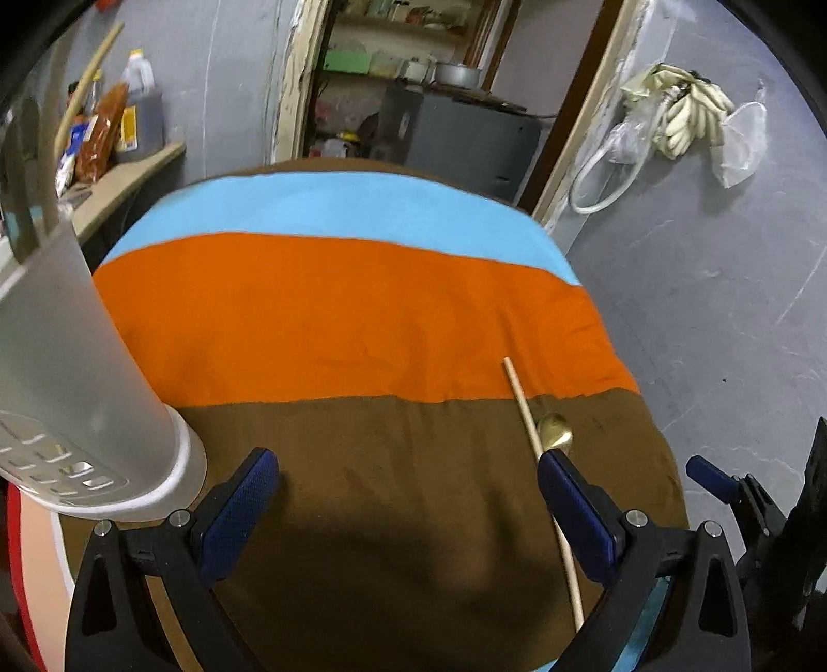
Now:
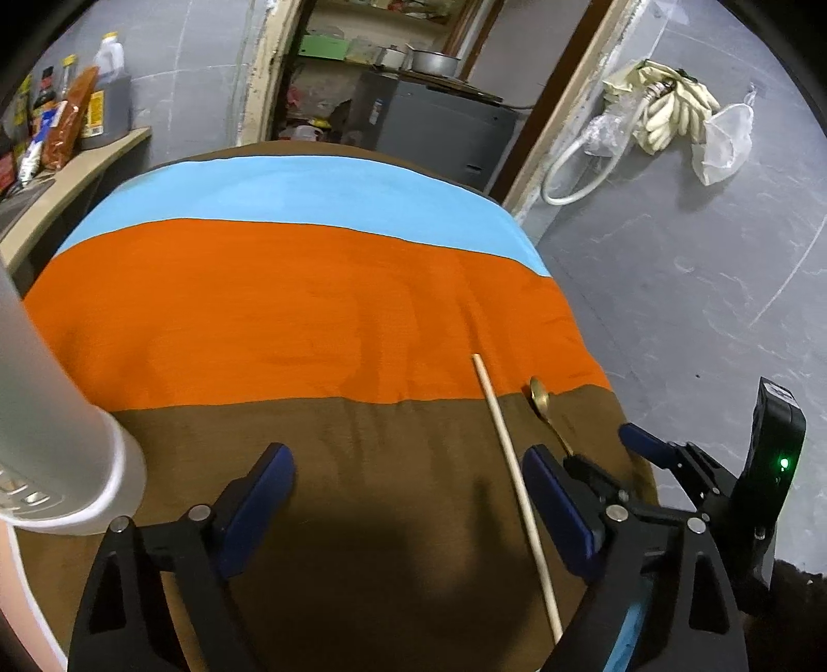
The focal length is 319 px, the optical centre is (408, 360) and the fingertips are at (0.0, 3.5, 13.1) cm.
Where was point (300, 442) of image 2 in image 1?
[352, 437]
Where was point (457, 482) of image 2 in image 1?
[495, 474]
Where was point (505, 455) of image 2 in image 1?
[534, 453]
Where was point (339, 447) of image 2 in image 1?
[392, 441]
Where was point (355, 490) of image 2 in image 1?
[406, 480]
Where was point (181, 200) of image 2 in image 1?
[227, 214]
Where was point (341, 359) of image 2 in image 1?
[391, 362]
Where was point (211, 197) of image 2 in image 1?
[256, 211]
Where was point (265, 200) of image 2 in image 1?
[308, 215]
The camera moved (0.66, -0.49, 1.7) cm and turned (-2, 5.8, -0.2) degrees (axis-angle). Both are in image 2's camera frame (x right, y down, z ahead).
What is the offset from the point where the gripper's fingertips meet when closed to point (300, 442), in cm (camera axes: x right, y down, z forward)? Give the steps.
Same point in image 1: (352, 437)
Lens distortion: too large to triangulate
Estimated depth ≈ 13.8 cm
Right of the camera ≈ -5.0 cm
Down from the camera ≈ 3.8 cm
Offset = (right, down, depth) - fingertips = (-5.0, 3.8, 13.8) - (0.0, 3.5, 13.1) = (-5.0, 0.3, 0.7) cm
If I closed now, would that point be between the fingertips? maybe
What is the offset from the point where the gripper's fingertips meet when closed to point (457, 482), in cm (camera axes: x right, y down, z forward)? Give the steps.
Same point in image 1: (495, 474)
Lens distortion: small
Corrected for the turn = (495, 474) rotated by (2, -5.8, 0.2) degrees = (460, 460)
Parallax in y = 460 - 482 = -22 px
Pixels from centre = 460 - 360 = 100 px
Depth = (focal length × move down - pixels from centre × move ahead) / parallax = (319 × (-0.49) - 100 × 1.7) / (-22) = (-156.31 - 170) / (-22) = -326.31 / (-22) = 14.8 cm
Right of the camera ≈ 2.4 cm
Down from the camera ≈ 6.0 cm
Offset = (right, down, depth) - fingertips = (2.4, 6.0, 14.8) - (0.0, 3.5, 13.1) = (2.4, 2.5, 1.7) cm
If I closed now, would that point be between the fingertips? no
